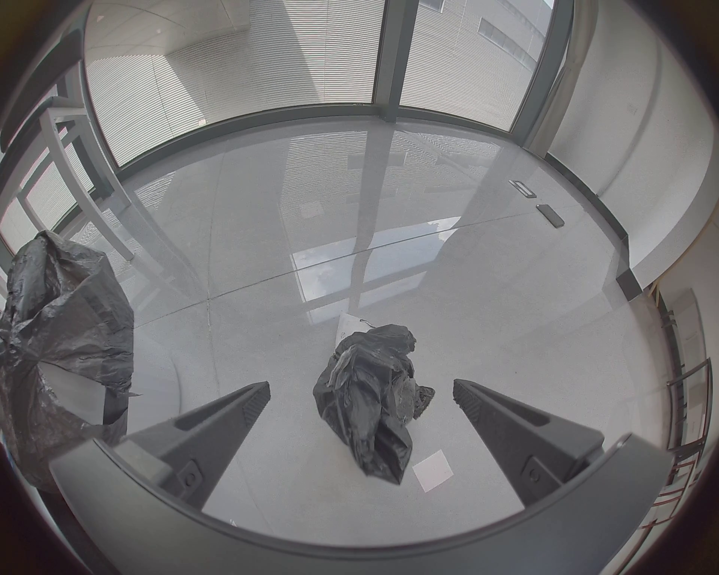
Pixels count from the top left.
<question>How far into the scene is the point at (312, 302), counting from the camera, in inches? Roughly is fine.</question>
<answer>10 in</answer>
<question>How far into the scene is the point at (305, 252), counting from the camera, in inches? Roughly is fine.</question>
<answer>12 in</answer>
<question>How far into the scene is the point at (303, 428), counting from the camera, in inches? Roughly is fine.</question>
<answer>7 in</answer>
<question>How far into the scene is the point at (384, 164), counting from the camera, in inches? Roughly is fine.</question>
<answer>19 in</answer>
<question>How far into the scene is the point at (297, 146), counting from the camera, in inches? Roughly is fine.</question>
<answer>20 in</answer>
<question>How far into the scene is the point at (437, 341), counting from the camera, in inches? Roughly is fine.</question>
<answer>9 in</answer>
